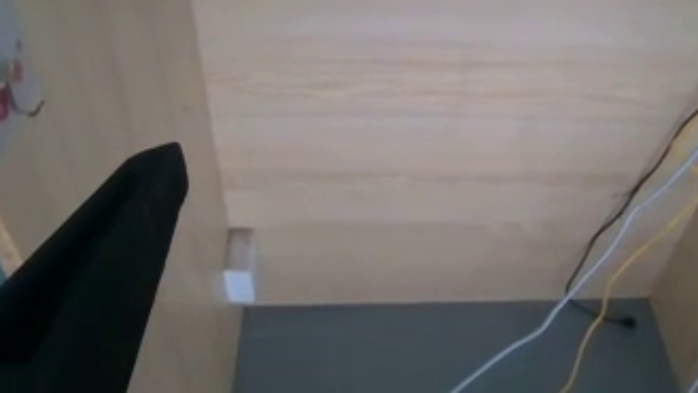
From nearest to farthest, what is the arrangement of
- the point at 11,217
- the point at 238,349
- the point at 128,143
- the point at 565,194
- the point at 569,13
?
1. the point at 11,217
2. the point at 128,143
3. the point at 569,13
4. the point at 565,194
5. the point at 238,349

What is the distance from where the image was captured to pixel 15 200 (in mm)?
321

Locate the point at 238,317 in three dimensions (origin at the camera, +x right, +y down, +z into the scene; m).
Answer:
(-0.158, 0.179, 1.061)

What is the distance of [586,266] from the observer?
1.06 meters

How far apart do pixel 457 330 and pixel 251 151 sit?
440mm

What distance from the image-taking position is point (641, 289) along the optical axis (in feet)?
3.61

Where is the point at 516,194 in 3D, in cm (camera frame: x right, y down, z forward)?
(22.9, -0.2, 94.3)

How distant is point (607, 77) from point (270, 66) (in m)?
0.39

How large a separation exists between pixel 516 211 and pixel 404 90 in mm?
276

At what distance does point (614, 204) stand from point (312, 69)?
475 millimetres

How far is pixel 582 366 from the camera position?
104.1cm

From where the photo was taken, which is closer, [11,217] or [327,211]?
[11,217]

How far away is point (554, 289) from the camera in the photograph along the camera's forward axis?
1110 mm

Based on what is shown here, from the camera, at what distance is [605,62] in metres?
0.79

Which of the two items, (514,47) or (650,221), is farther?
(650,221)

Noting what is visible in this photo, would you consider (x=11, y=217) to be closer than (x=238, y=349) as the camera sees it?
Yes

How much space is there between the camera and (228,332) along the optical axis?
3.206 ft

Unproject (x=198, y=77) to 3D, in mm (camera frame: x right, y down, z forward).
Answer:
(-153, -122, 748)

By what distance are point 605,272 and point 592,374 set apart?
0.15 m

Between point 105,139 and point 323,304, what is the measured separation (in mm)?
704

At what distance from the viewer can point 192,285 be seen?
29.20 inches

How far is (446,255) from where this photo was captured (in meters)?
1.03

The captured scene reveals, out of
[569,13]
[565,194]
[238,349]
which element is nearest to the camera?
[569,13]
